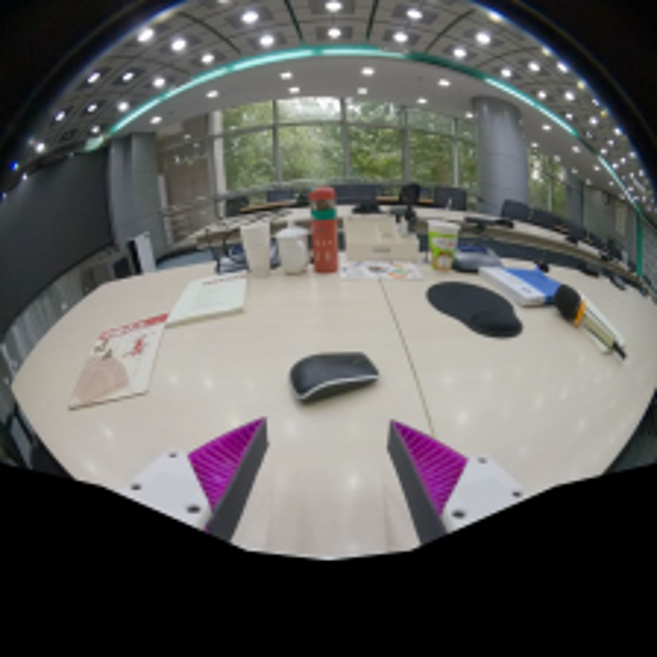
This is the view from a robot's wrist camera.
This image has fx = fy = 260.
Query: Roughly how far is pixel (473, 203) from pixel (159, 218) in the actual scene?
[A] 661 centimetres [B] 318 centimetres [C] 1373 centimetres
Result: A
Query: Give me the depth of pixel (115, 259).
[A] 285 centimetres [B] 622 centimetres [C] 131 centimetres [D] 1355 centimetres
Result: A
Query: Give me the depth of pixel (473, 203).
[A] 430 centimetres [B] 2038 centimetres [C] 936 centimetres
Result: A
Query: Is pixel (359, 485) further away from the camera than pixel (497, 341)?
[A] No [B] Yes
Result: A
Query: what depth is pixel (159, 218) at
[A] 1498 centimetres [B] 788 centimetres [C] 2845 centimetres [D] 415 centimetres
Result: D
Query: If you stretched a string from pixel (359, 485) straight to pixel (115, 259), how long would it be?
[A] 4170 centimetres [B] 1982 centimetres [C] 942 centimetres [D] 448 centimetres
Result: D
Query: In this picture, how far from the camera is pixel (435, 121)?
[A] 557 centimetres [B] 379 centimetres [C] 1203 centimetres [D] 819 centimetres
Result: B
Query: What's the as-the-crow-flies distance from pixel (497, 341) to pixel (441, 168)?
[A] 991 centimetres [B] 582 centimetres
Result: B
